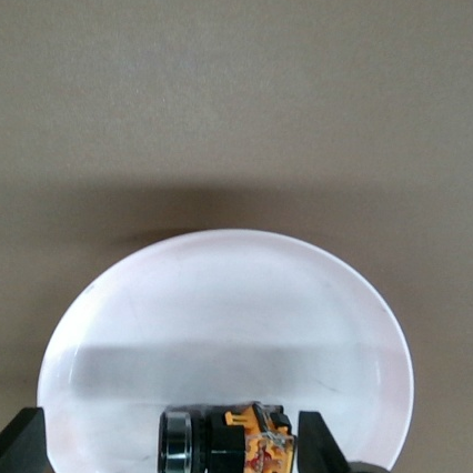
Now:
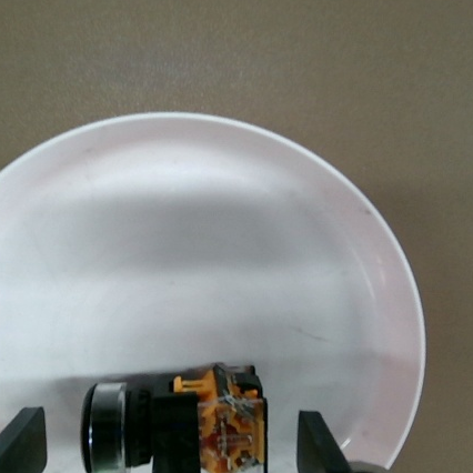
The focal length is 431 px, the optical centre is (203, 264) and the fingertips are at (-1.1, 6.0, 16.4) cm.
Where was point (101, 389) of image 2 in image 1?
[171, 416]
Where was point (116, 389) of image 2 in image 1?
[182, 417]
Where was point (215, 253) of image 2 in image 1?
[262, 322]
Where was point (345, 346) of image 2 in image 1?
[352, 396]
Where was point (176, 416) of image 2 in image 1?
[229, 443]
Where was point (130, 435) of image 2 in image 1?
[195, 454]
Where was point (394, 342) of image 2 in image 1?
[390, 396]
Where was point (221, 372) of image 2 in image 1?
[259, 410]
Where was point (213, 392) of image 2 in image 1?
[256, 427]
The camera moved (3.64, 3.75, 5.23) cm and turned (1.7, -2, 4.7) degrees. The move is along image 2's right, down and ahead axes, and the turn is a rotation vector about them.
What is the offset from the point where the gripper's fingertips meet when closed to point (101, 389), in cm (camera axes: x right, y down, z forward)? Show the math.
Same point in image 1: (171, 416)
Lens distortion: small
Without the rotation = (171, 416) rotated by (-1.7, 2, -4.7) degrees = (199, 432)
Disparity in x = 199 - 101 = 98 px
Pixels from centre = 199 - 203 = -4 px
Depth = (focal length * move right - pixels from centre * move ahead) / disparity = (431 * 3.64 - (-4) * 5.23) / 98 = (1568.84 - (-20.92)) / 98 = 1589.76 / 98 = 16.2 cm
Right of the camera = (x - centre x) * depth / focal length = (101 - 203) * 16.2 / 431 = -3.8 cm
Down from the camera = (y - centre y) * depth / focal length = (389 - 264) * 16.2 / 431 = 4.7 cm
Offset = (right, down, depth) - fingertips = (-3.8, 4.7, 16.2) - (-1.1, 6.0, 16.4) = (-2.7, -1.3, -0.2) cm
Between the fingers? maybe
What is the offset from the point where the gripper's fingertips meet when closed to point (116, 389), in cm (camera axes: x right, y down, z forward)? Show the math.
Same point in image 1: (182, 417)
Lens distortion: small
Without the rotation = (182, 417) rotated by (-1.7, 2, -4.7) degrees = (210, 432)
Disparity in x = 210 - 116 = 94 px
Pixels from centre = 210 - 203 = 7 px
Depth = (focal length * move right - pixels from centre * move ahead) / disparity = (431 * 3.64 - 7 * 5.23) / 94 = (1568.84 - 36.61) / 94 = 1532.23 / 94 = 16.3 cm
Right of the camera = (x - centre x) * depth / focal length = (116 - 203) * 16.3 / 431 = -3.3 cm
Down from the camera = (y - centre y) * depth / focal length = (389 - 264) * 16.3 / 431 = 4.7 cm
Offset = (right, down, depth) - fingertips = (-3.3, 4.7, 16.3) - (-1.1, 6.0, 16.4) = (-2.2, -1.3, -0.1) cm
Between the fingers? maybe
